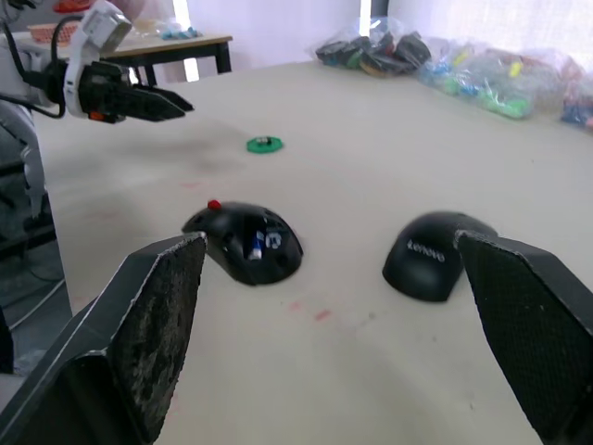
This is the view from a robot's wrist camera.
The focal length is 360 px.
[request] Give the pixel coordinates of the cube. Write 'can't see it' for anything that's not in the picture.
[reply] can't see it
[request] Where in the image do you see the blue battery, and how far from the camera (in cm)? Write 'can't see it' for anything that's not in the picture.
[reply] [257, 245], 26.4 centimeters
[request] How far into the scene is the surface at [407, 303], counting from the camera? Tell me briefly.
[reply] About 23.5 centimeters from the camera.
